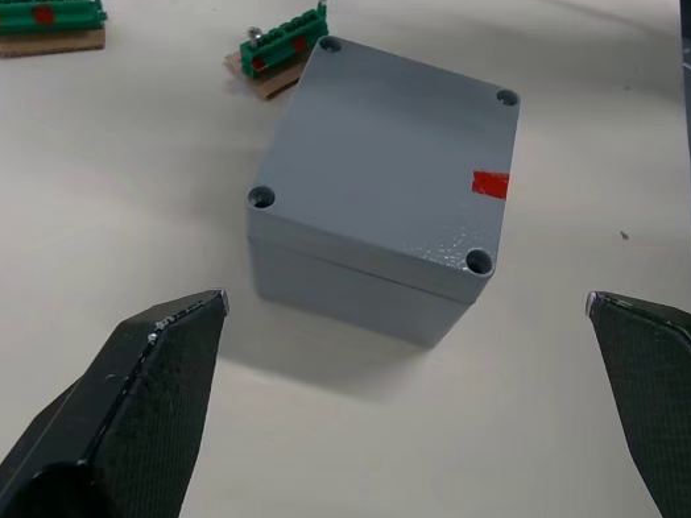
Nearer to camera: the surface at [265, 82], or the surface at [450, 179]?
the surface at [450, 179]

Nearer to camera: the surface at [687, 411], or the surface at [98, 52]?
the surface at [687, 411]

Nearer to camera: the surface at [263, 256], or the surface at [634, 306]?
the surface at [634, 306]

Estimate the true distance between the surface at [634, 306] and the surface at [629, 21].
29.5 cm

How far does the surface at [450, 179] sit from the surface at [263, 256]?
6.2 cm

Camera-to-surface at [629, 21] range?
30.7 cm

